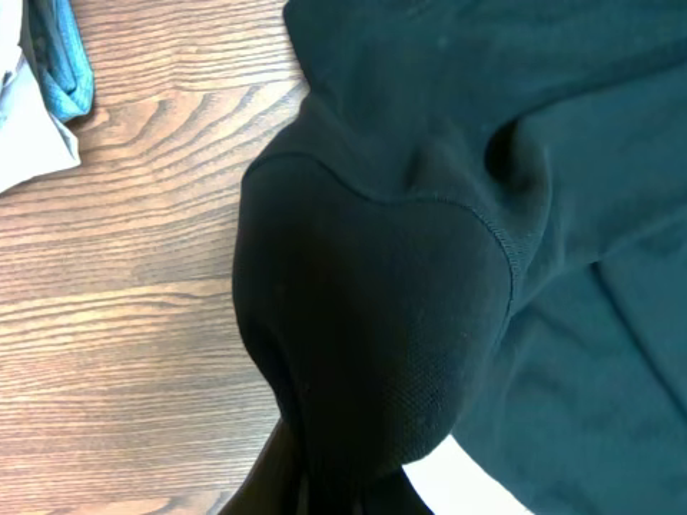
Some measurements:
Depth of pixel 109,444 from the viewer?
[1] 0.036 m
[2] 0.077 m
[3] 0.339 m
[4] 0.161 m

[3] 0.339 m

For this image, determine the depth of pixel 82,42.
[1] 0.197 m
[2] 0.297 m

[2] 0.297 m

Say the depth of pixel 268,471.
[1] 0.064 m
[2] 0.037 m
[3] 0.021 m
[4] 0.112 m

[1] 0.064 m

Estimate how far from the lens pixel 614,491 is.
[1] 0.297 m
[2] 0.458 m

[1] 0.297 m

